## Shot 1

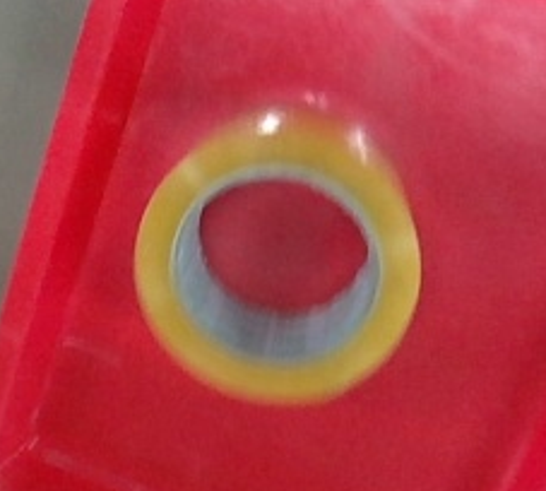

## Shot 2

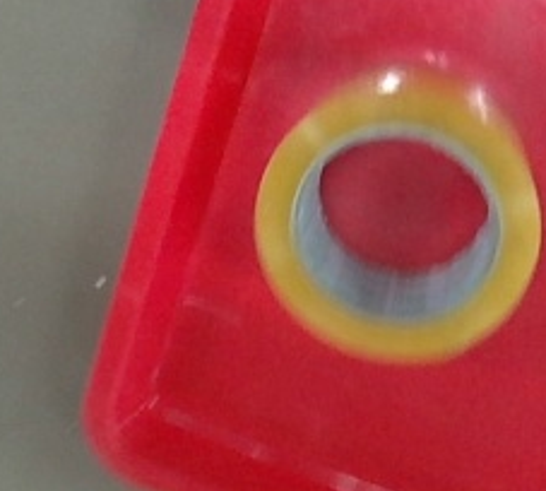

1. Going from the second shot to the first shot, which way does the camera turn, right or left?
right
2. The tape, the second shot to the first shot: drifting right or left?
left
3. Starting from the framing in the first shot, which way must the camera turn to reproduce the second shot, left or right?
left
